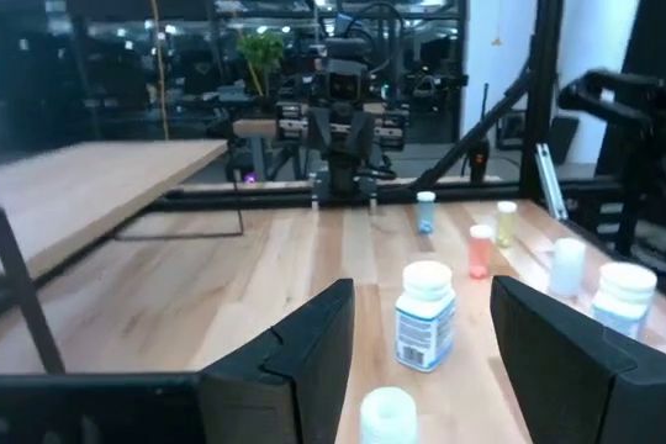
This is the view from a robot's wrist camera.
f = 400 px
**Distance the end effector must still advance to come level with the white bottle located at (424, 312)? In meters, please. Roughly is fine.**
Depth-wise, along the approach, the white bottle located at (424, 312) lies in front of the fingers by 0.18 meters.

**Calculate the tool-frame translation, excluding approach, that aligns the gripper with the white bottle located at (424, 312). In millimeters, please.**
The in-plane displacement from the gripper axis to the white bottle located at (424, 312) amounts to 21 millimeters to the right and 117 millimeters down.

